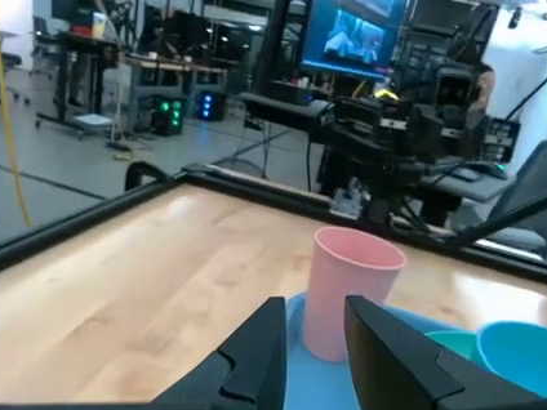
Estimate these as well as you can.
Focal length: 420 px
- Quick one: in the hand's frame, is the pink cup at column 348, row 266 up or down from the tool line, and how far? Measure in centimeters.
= 8.8 down
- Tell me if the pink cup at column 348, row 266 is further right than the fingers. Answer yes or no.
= yes
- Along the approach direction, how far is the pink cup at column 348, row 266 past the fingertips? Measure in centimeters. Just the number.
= 22.5
